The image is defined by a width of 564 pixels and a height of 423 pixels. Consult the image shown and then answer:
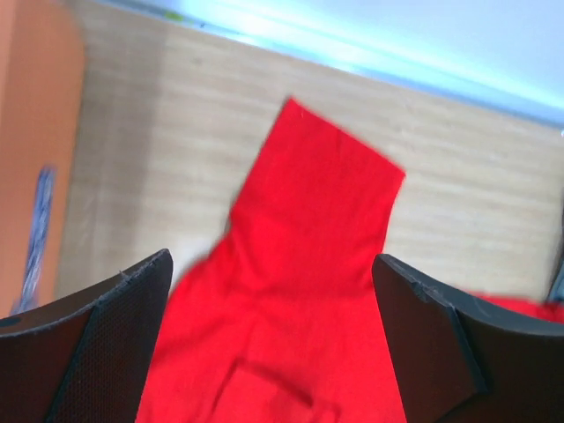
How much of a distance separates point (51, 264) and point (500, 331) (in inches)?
12.49

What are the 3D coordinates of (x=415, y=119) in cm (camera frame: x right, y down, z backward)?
(15.6, -11.1, -40.6)

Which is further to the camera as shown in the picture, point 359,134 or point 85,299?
point 359,134

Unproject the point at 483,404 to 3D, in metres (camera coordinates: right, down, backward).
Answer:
(0.042, 0.040, -0.071)

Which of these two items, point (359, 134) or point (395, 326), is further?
point (359, 134)

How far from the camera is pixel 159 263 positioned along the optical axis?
0.420 ft

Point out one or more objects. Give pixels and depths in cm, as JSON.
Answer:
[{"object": "basket wall", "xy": [35, 132], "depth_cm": 20.6}, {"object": "red sleeve", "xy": [308, 220], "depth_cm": 37.0}]

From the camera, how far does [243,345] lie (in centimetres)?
35.7

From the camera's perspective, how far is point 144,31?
0.32 m

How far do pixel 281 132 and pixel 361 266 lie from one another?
173 millimetres

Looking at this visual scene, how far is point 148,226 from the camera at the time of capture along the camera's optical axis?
328mm

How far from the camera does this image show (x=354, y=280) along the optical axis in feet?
1.28

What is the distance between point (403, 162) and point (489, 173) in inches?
5.17

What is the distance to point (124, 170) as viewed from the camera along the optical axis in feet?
1.05

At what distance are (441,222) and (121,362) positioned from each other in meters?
0.41

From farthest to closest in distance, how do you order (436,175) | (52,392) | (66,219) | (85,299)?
(436,175) → (66,219) → (85,299) → (52,392)

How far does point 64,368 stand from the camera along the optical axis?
0.229 feet

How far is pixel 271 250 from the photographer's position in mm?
358
